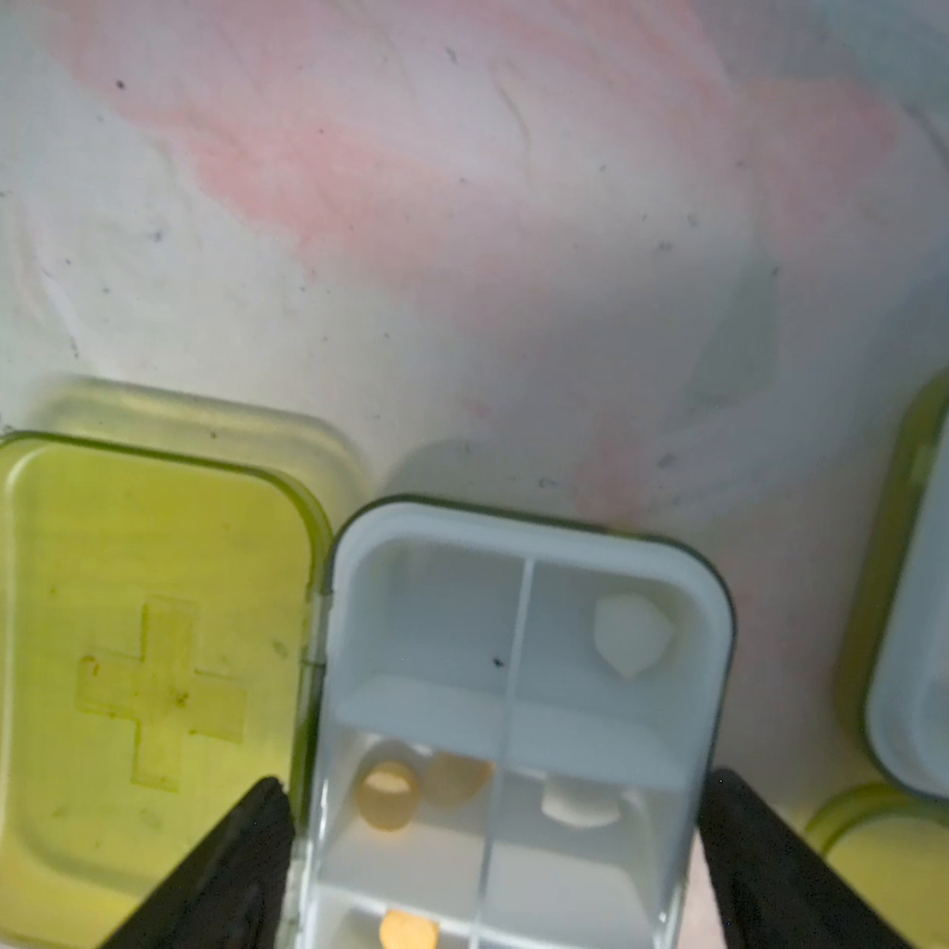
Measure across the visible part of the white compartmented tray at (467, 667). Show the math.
Actual size ≈ 6.9 cm
Edges: (319, 721), (708, 759)
Size in the image = √((708 − 319)² + (759 − 721)²) = 391 px
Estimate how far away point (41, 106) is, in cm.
10.5
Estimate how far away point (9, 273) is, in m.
0.109
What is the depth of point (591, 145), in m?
0.096
